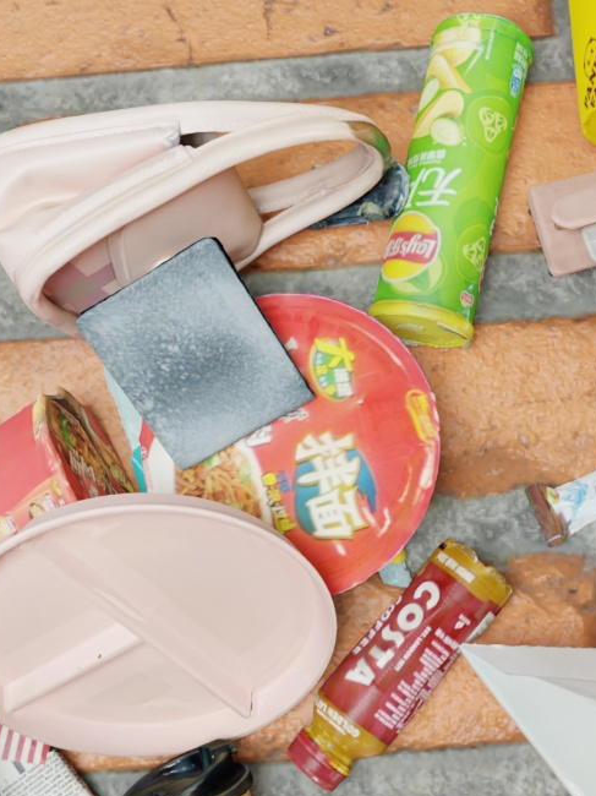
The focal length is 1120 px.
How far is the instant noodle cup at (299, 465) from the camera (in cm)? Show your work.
Edges: (145, 421), (402, 562)
True size: about 18.9 cm
Size in pixels = sqrt((402 - 145)^2 + (562 - 421)^2) = 293 px
Distance = focal length * true size / size in pixels = 1120 * 18.9 / 293 = 72.2 cm
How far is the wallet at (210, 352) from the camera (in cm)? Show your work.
Edges: (148, 272), (249, 435)
True size: about 11.5 cm
Size in pixels = sqrt((249 - 148)^2 + (435 - 272)^2) = 192 px
Distance = focal length * true size / size in pixels = 1120 * 11.5 / 192 = 67.1 cm
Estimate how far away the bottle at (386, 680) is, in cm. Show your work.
Edges: (482, 562), (305, 774)
True size: about 17.7 cm
Size in pixels = sqrt((482 - 305)^2 + (774 - 562)^2) = 276 px
Distance = focal length * true size / size in pixels = 1120 * 17.7 / 276 = 71.8 cm
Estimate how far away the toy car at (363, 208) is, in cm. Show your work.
Edges: (314, 230), (398, 162)
True size: about 7.2 cm
Size in pixels = sqrt((398 - 314)^2 + (230 - 162)^2) = 108 px
Distance = focal length * true size / size in pixels = 1120 * 7.2 / 108 = 74.7 cm
